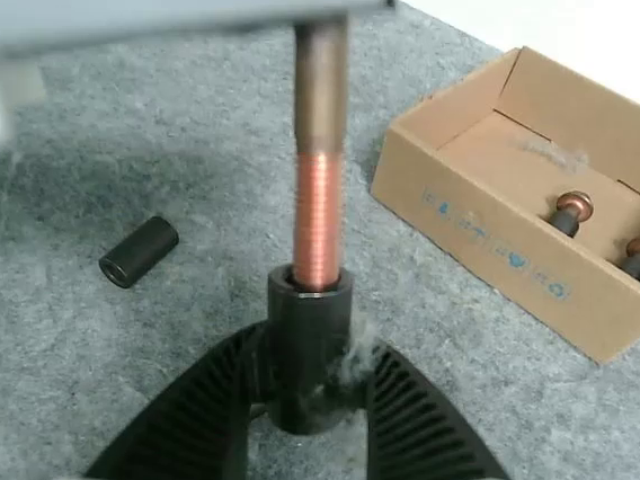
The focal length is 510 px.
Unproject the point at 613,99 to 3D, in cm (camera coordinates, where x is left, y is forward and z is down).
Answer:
(-18.2, 31.2, -8.7)

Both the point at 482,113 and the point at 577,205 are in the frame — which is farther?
the point at 482,113

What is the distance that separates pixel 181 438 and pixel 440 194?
0.194 metres

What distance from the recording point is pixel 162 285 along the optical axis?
0.238 metres

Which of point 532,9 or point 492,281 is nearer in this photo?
point 492,281

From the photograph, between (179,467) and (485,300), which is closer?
(179,467)

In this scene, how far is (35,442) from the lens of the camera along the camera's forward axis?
18.7 centimetres

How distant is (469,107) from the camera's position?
32.8cm

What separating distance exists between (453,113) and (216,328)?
0.641 ft

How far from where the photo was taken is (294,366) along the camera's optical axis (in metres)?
0.105

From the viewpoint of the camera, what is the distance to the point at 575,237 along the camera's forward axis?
0.291m

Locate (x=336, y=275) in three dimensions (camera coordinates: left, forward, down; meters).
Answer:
(-0.003, 0.102, 0.007)

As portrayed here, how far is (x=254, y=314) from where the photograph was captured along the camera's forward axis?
9.17 inches

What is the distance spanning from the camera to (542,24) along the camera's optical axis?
1.359ft

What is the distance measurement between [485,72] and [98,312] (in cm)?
25.7

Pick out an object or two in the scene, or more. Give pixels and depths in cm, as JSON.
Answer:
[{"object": "sleeve", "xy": [310, 310], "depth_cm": 9.9}]

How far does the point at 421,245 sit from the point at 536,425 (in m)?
0.104

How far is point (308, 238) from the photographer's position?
0.096m
